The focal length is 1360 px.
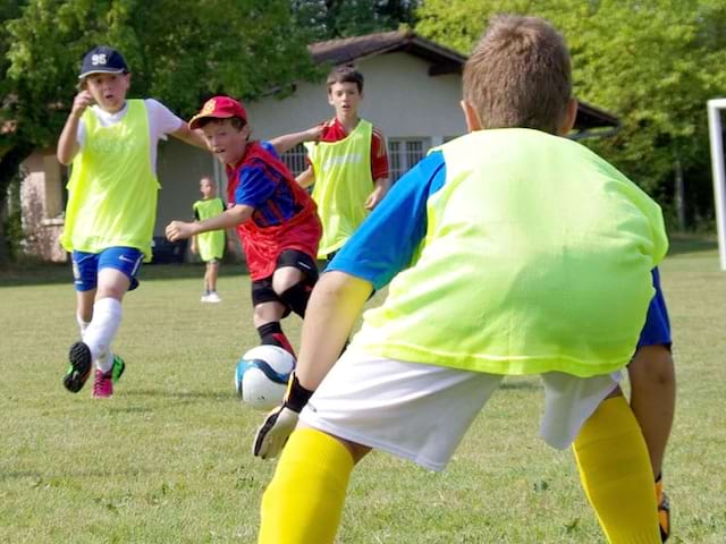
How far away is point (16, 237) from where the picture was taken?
34688mm

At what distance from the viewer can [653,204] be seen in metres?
3.39

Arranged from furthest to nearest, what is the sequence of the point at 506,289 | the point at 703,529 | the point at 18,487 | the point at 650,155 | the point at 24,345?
the point at 650,155, the point at 24,345, the point at 18,487, the point at 703,529, the point at 506,289

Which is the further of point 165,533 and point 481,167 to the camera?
point 165,533

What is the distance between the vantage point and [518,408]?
7.94 m

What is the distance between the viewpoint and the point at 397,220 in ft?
10.5

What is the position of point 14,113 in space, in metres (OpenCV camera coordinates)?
(-7.72, -3.50, 30.09)

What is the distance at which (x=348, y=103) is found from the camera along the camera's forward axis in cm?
1008

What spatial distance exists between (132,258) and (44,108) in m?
23.0

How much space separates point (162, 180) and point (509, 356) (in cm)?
3427

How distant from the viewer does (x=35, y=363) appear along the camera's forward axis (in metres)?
11.2

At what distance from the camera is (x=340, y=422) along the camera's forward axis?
10.4 ft

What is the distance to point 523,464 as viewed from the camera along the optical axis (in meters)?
6.21

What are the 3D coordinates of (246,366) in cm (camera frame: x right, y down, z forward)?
(-48, 39, 562)

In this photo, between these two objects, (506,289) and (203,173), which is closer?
(506,289)

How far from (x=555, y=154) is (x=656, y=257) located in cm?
39

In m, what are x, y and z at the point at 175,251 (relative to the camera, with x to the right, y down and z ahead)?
(-4.93, -0.55, 35.69)

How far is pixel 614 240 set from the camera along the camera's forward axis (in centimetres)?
315

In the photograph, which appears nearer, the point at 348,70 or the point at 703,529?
the point at 703,529

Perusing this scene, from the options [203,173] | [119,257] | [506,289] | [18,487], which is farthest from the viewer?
[203,173]

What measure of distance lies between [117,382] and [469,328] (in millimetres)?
6885

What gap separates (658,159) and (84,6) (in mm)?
20843

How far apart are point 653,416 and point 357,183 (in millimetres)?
6800
